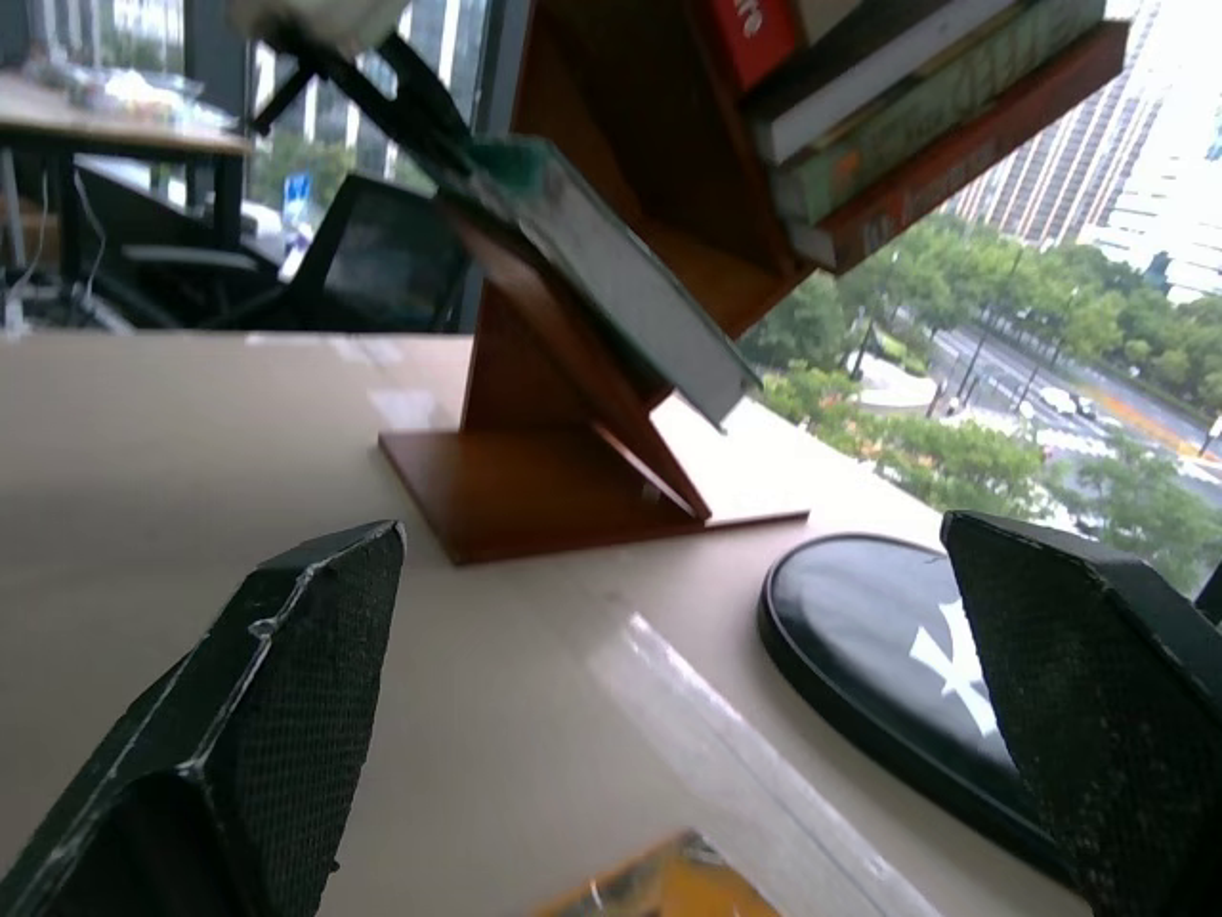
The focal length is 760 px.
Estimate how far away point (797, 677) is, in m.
0.360
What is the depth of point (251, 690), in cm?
6.4
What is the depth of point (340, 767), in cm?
7.9
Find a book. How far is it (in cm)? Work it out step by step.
Pixel: (1041, 96)
Endpoints: (806, 253), (1124, 52)
Size in pixels = √((1124 - 806)² + (253 - 52)²) = 376 px
True size ≈ 19.0 cm
Distance from the camera = focal length · true size / size in pixels = 760 · 19.0 / 376 = 38.4 cm
